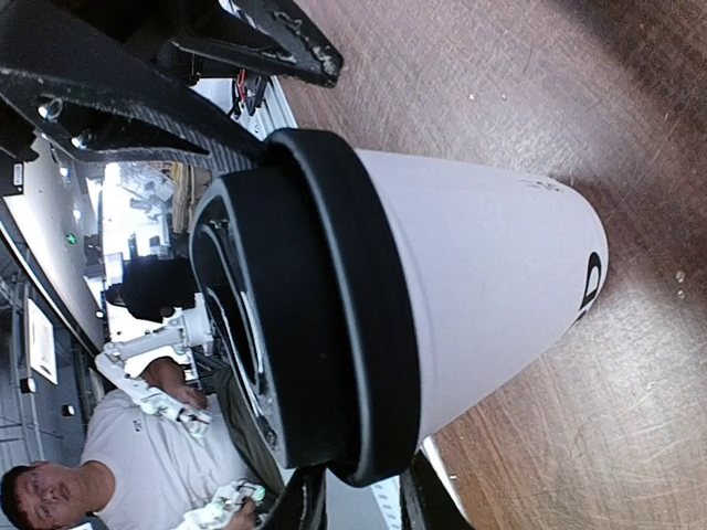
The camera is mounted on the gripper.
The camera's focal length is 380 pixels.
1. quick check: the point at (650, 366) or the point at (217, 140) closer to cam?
the point at (217, 140)
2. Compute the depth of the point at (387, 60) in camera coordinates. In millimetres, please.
~212 mm
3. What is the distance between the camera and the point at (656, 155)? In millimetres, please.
~97 mm
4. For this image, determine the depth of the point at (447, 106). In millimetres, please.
~178 mm
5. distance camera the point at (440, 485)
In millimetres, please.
~70 mm
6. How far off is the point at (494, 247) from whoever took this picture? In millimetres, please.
~72 mm
